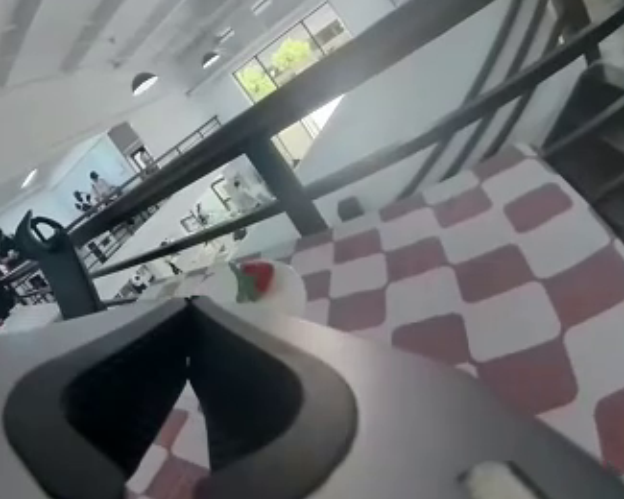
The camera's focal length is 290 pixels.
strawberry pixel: (256, 281)
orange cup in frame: Nope
